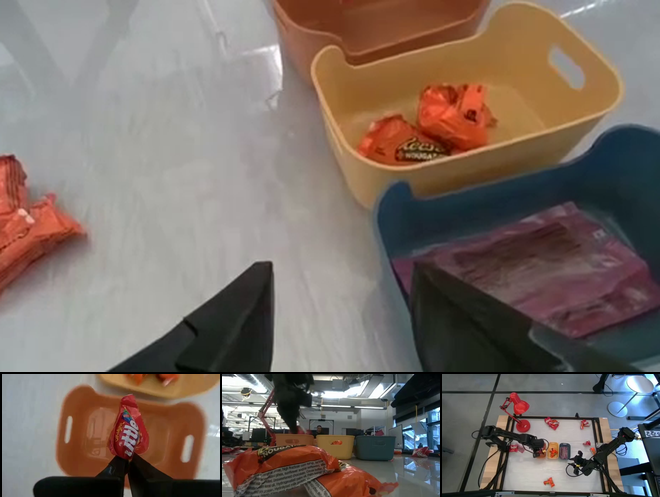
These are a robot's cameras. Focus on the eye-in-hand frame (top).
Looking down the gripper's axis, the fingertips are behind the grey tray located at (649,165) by 12.4cm.
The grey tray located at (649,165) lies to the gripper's right.
